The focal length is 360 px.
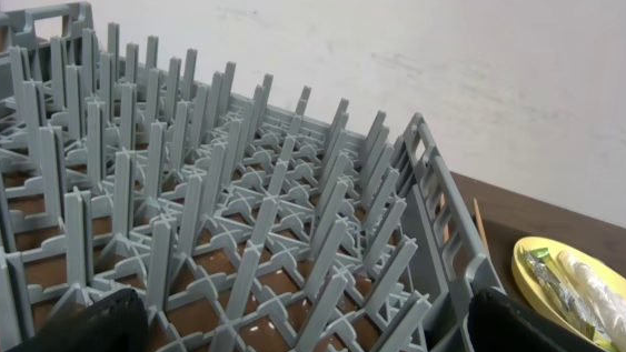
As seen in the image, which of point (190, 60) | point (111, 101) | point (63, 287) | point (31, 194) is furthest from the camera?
point (190, 60)

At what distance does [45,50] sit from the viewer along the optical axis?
418 mm

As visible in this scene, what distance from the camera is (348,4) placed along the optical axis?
527 millimetres

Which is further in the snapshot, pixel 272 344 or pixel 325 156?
pixel 325 156

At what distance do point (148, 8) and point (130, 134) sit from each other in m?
0.30

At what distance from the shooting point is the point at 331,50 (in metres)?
0.56

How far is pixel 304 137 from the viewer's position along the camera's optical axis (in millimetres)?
535

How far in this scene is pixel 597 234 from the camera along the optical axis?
1.995ft

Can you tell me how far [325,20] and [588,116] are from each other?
1.437 ft

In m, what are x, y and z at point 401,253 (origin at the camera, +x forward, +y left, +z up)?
(0.266, -0.065, -0.057)

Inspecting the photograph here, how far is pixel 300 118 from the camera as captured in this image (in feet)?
1.74

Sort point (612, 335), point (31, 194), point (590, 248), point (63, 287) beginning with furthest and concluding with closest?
point (590, 248) → point (612, 335) → point (31, 194) → point (63, 287)

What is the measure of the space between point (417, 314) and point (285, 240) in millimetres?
148

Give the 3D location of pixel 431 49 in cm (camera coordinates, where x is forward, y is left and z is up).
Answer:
(54.7, -17.8, 19.0)

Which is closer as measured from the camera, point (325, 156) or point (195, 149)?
point (195, 149)

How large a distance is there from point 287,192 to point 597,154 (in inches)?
21.31

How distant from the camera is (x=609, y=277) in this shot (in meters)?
0.46

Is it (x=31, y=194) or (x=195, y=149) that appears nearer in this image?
(x=31, y=194)

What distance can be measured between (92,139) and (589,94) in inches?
26.36

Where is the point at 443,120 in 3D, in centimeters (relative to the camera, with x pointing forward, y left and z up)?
(59.7, -21.2, 9.1)

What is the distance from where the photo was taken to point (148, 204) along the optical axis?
320mm

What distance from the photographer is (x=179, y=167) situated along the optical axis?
0.37 metres

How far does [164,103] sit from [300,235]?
260mm
